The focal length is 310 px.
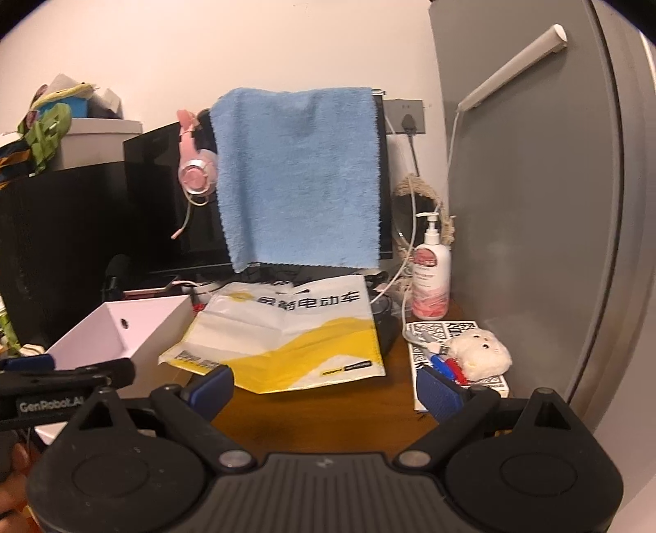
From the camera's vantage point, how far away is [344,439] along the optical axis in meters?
0.322

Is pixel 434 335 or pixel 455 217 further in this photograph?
pixel 455 217

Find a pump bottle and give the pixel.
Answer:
[430,279]

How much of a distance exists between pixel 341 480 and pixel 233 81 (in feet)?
2.660

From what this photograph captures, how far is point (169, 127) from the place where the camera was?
1.684ft

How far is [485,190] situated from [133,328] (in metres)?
0.658

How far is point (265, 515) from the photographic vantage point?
0.040 m

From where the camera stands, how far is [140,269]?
0.614m

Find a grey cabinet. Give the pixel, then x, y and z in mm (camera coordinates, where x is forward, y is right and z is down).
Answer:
[533,226], at (286, 237, -83)

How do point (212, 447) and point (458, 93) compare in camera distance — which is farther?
point (458, 93)

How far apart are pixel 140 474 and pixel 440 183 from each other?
754 millimetres

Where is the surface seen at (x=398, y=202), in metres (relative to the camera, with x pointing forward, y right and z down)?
(0.626, 0.155, -0.207)

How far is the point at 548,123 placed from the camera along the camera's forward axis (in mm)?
208

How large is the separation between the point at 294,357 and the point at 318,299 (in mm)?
190

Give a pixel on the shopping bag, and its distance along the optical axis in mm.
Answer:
(287, 336), 473 mm

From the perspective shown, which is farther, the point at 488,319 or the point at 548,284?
the point at 488,319

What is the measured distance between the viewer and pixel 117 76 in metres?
0.554

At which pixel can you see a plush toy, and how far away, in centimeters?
(480, 352), 33.8 centimeters

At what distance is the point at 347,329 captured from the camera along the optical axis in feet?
1.386

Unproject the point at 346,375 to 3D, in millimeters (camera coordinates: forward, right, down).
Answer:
(333, 21, 86)

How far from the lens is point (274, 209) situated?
572 mm
